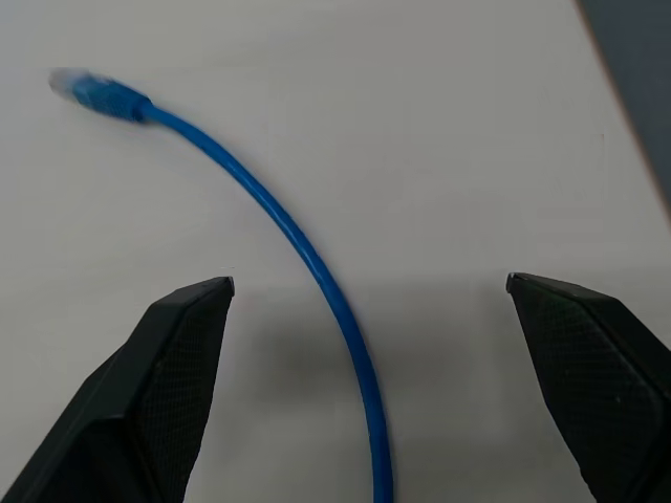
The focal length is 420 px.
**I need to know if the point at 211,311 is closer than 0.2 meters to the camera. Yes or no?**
yes

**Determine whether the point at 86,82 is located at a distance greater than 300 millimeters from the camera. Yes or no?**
no

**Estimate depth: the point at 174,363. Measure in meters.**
0.067 meters

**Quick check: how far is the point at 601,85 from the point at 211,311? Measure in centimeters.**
14.4 centimeters

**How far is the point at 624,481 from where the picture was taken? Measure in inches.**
2.4 inches

